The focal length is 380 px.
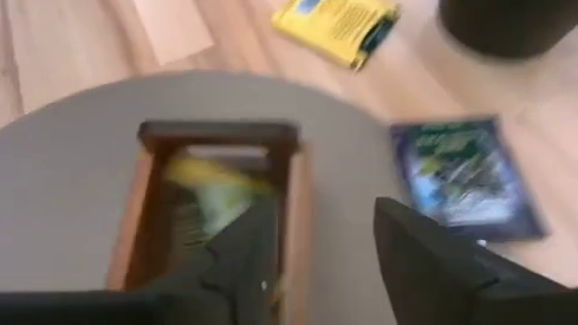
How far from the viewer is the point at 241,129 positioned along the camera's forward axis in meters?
0.16

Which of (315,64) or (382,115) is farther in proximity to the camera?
(315,64)

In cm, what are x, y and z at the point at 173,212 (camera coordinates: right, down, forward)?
(-5.4, 2.3, 18.0)

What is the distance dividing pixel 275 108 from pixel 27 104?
0.17 m

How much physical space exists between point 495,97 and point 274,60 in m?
0.14

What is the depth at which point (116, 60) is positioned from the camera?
0.27 meters

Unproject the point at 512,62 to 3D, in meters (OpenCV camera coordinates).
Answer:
(0.148, -0.067, 0.248)

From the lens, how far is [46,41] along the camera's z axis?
28.3cm

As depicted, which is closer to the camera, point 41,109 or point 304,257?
point 304,257

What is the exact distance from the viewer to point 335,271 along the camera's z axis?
0.646 ft

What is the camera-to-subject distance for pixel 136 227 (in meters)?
0.16

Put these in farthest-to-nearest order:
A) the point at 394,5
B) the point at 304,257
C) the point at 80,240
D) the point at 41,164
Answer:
the point at 394,5 → the point at 41,164 → the point at 80,240 → the point at 304,257

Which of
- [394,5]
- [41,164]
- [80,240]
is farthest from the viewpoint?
[394,5]

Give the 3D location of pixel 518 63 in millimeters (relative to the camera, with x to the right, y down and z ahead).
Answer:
(152, -66, 248)

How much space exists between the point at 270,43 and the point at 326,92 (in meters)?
0.06

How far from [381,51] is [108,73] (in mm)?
190

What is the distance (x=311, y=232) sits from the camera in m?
0.21

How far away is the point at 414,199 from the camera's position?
0.676 ft

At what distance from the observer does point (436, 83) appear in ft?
0.80

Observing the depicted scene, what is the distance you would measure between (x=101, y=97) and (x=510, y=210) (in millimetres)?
257

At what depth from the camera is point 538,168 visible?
21.4 centimetres

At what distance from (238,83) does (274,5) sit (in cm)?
7.7
